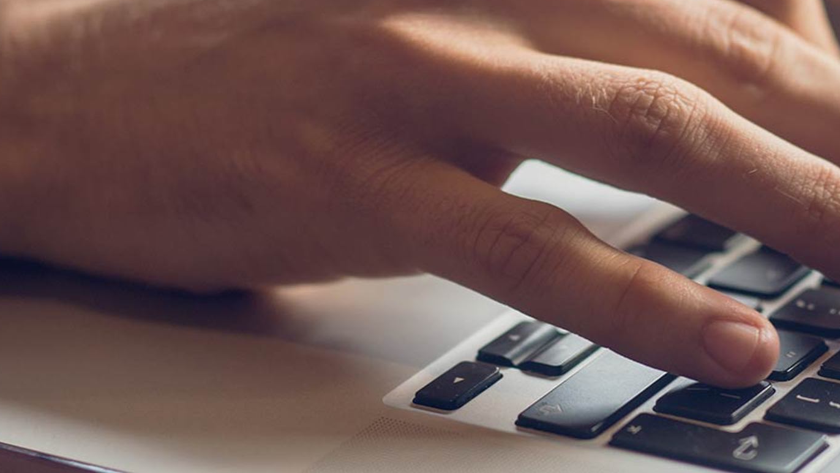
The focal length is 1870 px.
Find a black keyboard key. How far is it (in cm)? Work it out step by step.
Pixel: (594, 396)
Opposite edges: (523, 427), (674, 375)
Span in pixels = √((674 - 523)² + (427 - 375)²) = 160 px
Real span ≈ 2.0 cm
Distance from the camera = focal length × real span / span in pixels = 1870 × 2.0 / 160 = 23.4 cm
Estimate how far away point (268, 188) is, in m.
0.268
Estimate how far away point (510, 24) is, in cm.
28.2
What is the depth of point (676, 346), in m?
0.235
